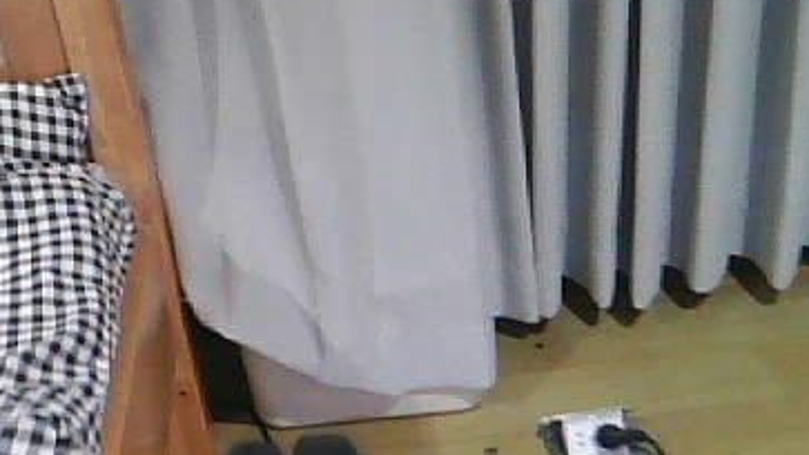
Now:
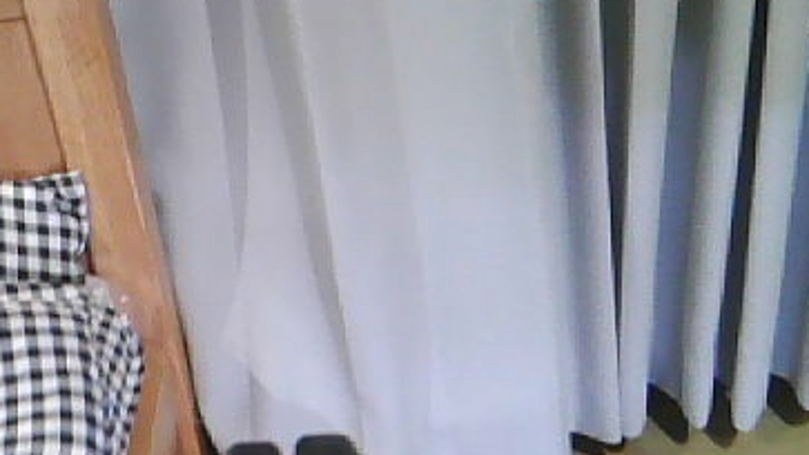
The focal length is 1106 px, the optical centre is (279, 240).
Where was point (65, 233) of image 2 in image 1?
[70, 123]
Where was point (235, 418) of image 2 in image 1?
[211, 289]
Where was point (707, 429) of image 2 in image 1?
[611, 309]
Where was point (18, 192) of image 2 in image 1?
[31, 90]
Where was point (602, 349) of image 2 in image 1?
[520, 239]
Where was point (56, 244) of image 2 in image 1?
[62, 131]
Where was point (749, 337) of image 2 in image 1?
[643, 227]
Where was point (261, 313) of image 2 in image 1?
[231, 199]
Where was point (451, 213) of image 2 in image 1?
[385, 112]
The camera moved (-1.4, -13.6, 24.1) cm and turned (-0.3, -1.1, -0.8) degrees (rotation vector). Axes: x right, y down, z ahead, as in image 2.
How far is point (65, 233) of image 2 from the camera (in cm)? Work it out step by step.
Match in image 1: (70, 123)
Lens distortion: small
Corrected for the turn = (70, 123) rotated by (0.3, 1.1, 0.8) degrees = (93, 115)
Disparity in y = 115 − 233 = -118 px
Pixels from centre = 115 − 240 = -125 px
Depth = (focal length × move down − pixels from centre × move ahead) / disparity = (1106 × (-13.6) − (-125) × 24.1) / (-118) = (-15041.6 − (-3012.5)) / (-118) = -12029.1 / (-118) = 101.9 cm
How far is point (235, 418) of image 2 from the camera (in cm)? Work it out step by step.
Match in image 1: (211, 289)
Lens distortion: small
Corrected for the turn = (211, 289) rotated by (0.3, 1.1, 0.8) degrees = (232, 282)
Disparity in y = 282 − 418 = -136 px
Pixels from centre = 282 − 240 = 42 px
Depth = (focal length × move down − pixels from centre × move ahead) / disparity = (1106 × (-13.6) − 42 × 24.1) / (-136) = (-15041.6 − 1012.2) / (-136) = -16053.8 / (-136) = 118.0 cm
